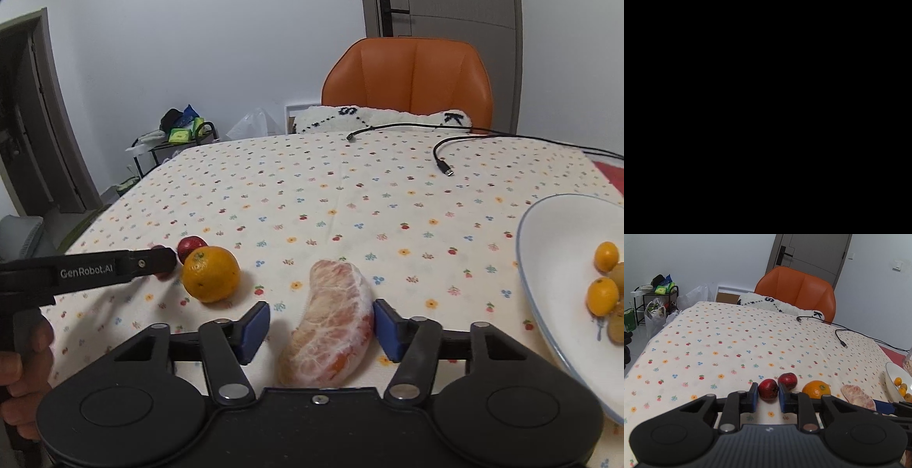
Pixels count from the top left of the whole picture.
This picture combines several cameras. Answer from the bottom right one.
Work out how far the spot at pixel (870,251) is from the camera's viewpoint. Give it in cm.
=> It's roughly 87.9 centimeters from the lens.
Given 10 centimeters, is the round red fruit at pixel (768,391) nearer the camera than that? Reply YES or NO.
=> NO
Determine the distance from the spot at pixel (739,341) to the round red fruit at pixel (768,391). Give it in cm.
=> About 12.8 centimeters.
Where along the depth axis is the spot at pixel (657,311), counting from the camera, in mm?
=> About 1048 millimeters from the camera.
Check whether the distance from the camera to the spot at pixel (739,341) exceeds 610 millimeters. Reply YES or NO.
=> NO
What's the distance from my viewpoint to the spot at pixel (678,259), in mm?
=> It's roughly 1133 millimeters from the lens.
